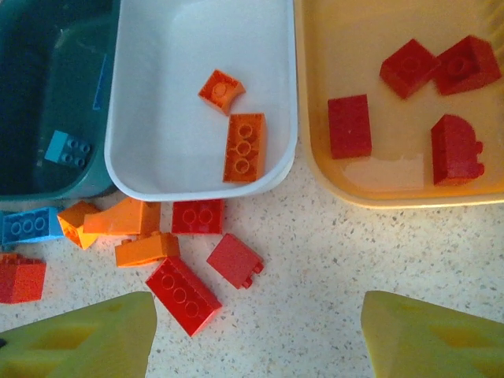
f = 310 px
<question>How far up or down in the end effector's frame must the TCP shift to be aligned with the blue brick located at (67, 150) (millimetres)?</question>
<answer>29 mm down</answer>
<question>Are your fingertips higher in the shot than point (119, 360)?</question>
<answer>yes</answer>
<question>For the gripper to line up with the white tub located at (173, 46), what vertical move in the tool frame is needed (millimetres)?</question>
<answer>67 mm up</answer>
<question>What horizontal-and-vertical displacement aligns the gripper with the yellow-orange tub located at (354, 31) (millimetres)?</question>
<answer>91 mm to the right, 80 mm up</answer>
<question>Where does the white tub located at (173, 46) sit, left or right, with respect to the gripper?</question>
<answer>left</answer>
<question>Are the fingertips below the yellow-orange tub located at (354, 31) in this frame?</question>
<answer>yes</answer>
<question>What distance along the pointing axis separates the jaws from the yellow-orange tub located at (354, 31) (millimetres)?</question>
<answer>about 252 mm</answer>
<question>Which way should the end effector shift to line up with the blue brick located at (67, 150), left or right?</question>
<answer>left</answer>
